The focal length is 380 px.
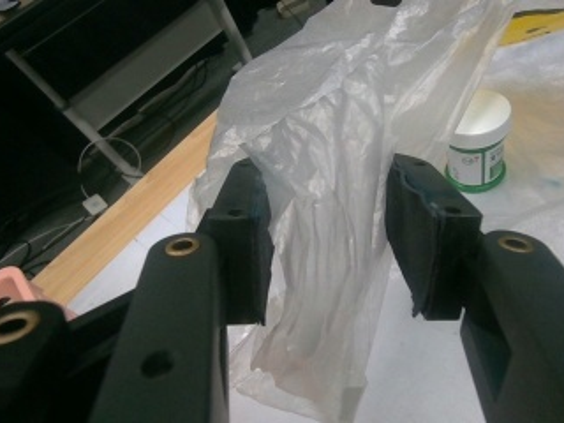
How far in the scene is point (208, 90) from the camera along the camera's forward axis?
190.0cm

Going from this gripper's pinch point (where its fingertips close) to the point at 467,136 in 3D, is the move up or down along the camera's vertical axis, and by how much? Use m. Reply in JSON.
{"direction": "up", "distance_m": 0.039}

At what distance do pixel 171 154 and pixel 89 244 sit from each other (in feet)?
0.427

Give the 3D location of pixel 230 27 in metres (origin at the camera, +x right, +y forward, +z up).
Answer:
(-0.221, 1.666, 0.795)

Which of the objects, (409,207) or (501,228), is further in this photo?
(501,228)

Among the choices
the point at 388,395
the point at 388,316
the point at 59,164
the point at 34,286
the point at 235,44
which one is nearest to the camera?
the point at 388,395

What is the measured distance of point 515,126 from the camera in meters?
0.265

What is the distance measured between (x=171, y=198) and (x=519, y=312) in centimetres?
37.0

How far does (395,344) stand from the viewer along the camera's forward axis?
0.688 ft

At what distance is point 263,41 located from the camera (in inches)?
77.06

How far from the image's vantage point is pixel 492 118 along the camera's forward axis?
0.210 m

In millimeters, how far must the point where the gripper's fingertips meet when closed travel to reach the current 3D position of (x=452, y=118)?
69

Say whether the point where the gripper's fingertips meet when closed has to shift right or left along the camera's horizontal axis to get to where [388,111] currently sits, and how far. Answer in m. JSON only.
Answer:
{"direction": "right", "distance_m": 0.022}

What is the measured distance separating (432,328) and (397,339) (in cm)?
2.0

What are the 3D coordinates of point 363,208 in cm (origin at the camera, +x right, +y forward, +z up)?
(2.4, 11.0, 0.1)

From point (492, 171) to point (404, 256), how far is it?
175mm

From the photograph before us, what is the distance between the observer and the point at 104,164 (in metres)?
1.604

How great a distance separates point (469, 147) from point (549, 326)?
187 mm

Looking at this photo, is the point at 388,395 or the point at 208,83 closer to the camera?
the point at 388,395

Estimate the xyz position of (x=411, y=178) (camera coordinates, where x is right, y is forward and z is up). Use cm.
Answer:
(3.4, 9.7, 0.8)

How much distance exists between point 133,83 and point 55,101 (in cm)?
30.6

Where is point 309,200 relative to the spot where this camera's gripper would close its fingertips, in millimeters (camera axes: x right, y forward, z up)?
(-5, 1, -1)

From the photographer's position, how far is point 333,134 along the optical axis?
0.114 meters

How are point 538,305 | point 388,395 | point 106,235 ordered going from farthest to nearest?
point 106,235, point 388,395, point 538,305

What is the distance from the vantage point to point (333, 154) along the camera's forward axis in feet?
0.365

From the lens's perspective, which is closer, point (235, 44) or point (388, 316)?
point (388, 316)

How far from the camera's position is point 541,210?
0.221 meters
